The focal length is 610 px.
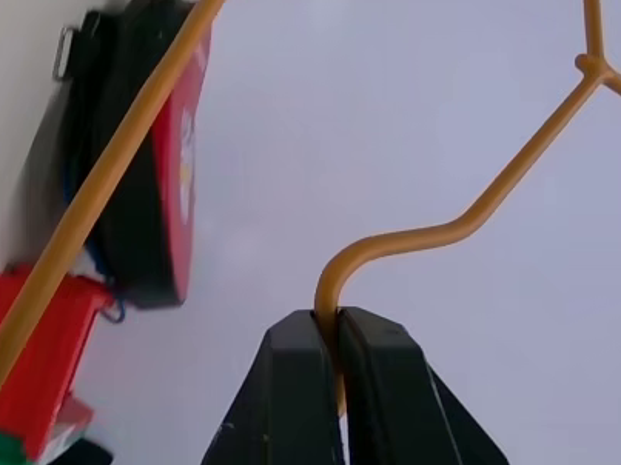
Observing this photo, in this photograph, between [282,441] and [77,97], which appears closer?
[282,441]

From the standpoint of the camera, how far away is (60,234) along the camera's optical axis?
9.3 centimetres

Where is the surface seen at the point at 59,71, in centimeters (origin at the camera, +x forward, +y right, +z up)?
(41.1, -17.1, 11.0)

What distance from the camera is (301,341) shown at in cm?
8.2

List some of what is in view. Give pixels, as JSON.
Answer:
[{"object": "hanger", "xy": [458, 222]}]

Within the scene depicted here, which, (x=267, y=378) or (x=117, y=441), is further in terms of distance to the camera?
(x=117, y=441)

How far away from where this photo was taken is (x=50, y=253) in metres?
0.091

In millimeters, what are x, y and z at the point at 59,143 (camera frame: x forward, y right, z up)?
(466, -195, 69)

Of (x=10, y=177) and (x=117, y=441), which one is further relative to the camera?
(x=117, y=441)

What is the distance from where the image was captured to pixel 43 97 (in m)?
0.408

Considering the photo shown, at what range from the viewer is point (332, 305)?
98 millimetres

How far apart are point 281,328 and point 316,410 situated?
0.84 inches

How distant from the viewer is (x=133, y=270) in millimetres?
421

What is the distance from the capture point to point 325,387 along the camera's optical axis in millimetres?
72

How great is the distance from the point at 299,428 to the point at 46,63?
39.6 cm

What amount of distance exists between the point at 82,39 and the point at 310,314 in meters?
0.381

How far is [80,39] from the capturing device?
0.413 meters
